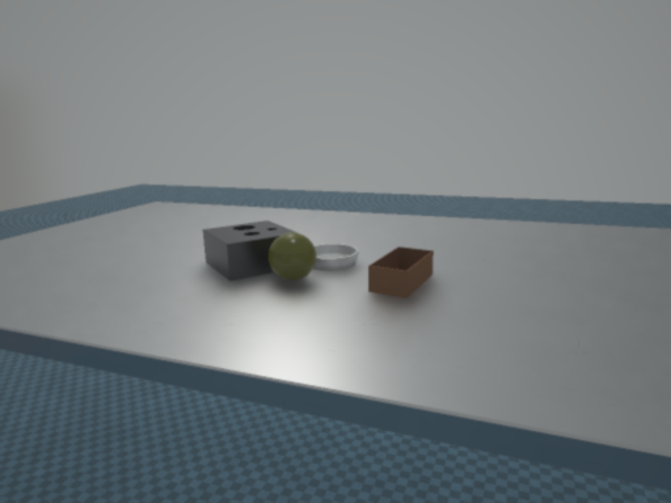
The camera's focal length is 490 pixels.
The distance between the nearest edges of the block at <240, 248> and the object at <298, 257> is 1.1 centimeters.
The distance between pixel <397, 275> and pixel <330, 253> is 20.6 centimeters.
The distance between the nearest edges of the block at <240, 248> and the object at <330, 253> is 0.8 centimeters.
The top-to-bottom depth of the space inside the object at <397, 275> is 3.4 centimeters.
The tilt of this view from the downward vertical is 74°.
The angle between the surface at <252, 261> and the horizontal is 90°.
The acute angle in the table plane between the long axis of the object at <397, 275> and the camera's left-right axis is 61°.
